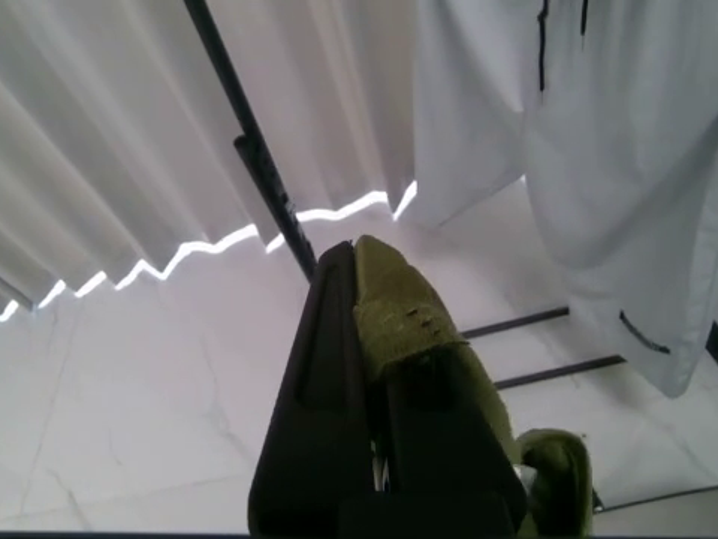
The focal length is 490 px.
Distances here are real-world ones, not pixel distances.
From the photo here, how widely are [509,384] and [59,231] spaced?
4.369 ft

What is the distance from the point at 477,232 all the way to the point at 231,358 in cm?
76.0

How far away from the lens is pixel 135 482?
3.717 feet

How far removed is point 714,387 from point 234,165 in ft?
3.954

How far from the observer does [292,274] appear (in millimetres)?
1423

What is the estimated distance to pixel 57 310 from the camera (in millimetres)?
1566

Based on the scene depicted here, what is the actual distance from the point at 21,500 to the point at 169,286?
70.0 centimetres

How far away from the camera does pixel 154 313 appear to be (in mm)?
1471

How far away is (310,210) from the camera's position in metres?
1.536

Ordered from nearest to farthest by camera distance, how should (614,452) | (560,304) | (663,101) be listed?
(663,101), (614,452), (560,304)

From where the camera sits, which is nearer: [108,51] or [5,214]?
[108,51]

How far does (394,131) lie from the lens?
1363mm

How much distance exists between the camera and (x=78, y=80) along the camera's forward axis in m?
1.115

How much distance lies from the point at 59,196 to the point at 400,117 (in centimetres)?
98.9

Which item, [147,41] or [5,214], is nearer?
[147,41]

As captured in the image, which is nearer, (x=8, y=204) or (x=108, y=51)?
(x=108, y=51)

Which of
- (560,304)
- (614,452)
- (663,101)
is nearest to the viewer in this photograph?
(663,101)

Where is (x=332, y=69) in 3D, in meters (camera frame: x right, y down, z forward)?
(-0.067, -0.499, 1.213)

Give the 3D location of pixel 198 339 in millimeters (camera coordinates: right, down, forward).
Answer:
(-465, 201, 1370)

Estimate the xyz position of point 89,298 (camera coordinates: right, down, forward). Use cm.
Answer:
(-91.4, 9.9, 156.5)

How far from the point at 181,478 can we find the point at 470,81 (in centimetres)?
104.8

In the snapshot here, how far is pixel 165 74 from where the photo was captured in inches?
44.31

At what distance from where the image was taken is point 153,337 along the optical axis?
4.641 ft
